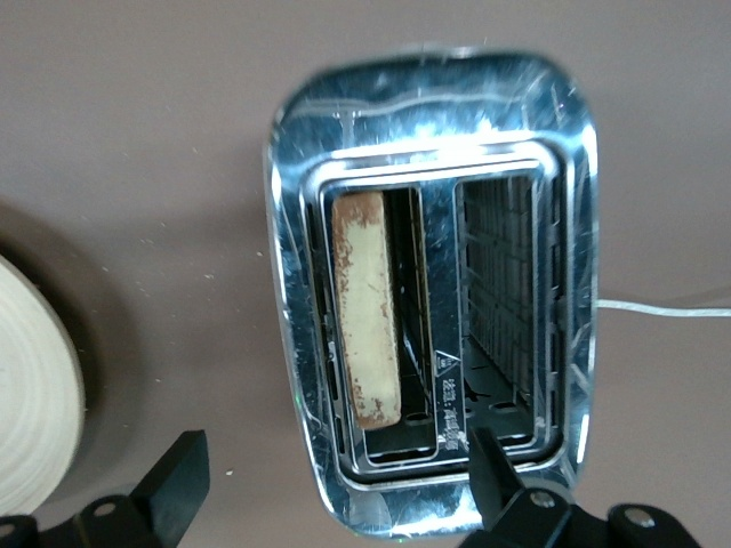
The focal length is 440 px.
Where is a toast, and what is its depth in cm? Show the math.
Position in the image: (366, 309)
Opposite edges: (354, 193), (376, 429)
Apparent span = sqrt((376 - 354)**2 + (429 - 193)**2) = 237 px
True span ~ 11.7 cm
Distance from the camera = focal length * true span / apparent span = 440 * 11.7 / 237 = 21.7 cm
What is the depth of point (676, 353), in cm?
42.0
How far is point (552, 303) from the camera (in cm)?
21.4
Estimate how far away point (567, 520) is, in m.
0.097
